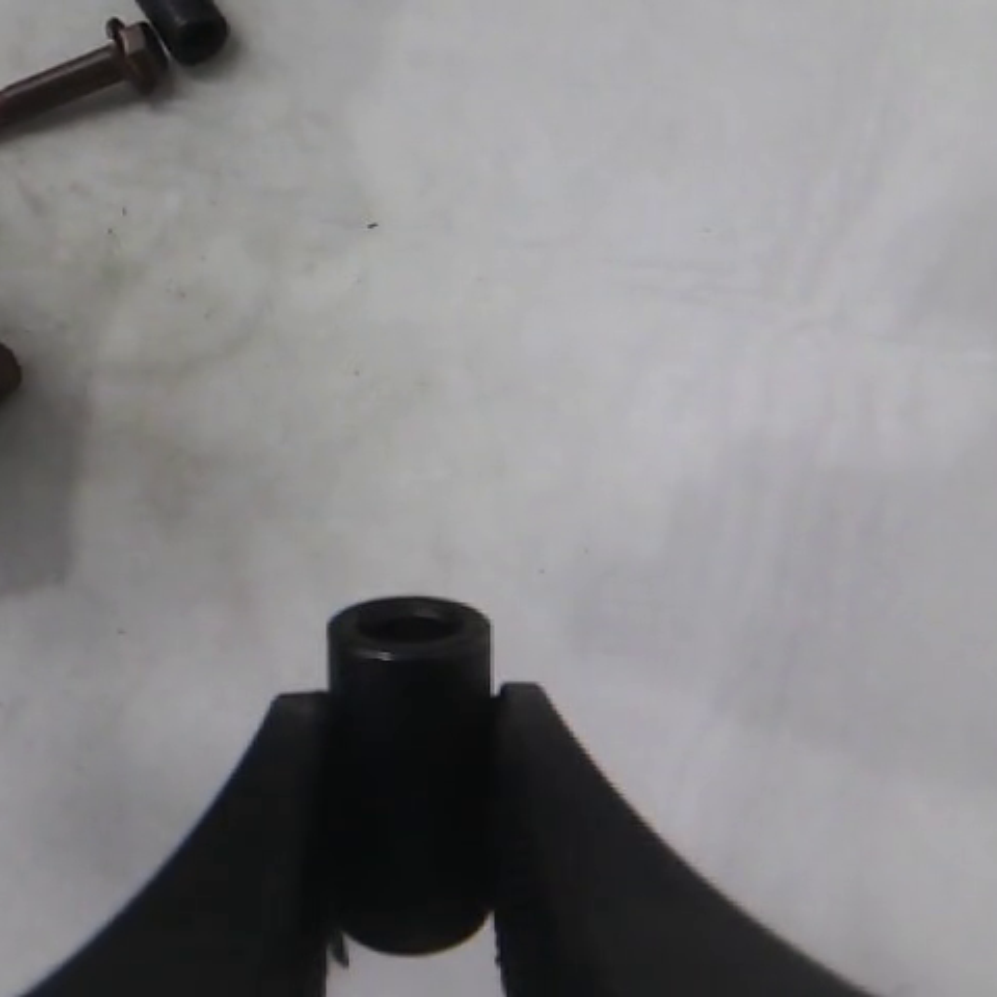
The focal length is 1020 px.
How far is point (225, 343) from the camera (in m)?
0.26
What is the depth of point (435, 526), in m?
0.24
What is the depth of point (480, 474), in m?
0.24
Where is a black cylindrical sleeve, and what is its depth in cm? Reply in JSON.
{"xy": [410, 790], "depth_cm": 10.4}
